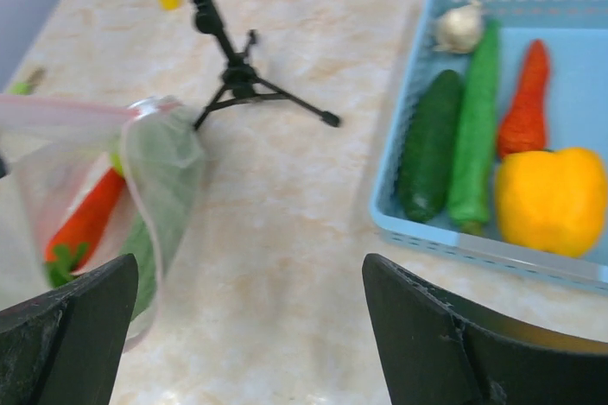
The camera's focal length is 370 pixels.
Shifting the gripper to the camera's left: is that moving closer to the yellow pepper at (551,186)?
no
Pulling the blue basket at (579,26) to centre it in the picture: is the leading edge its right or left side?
left
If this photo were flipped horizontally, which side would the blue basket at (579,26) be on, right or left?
left
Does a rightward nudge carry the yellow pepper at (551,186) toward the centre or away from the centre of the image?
away from the centre
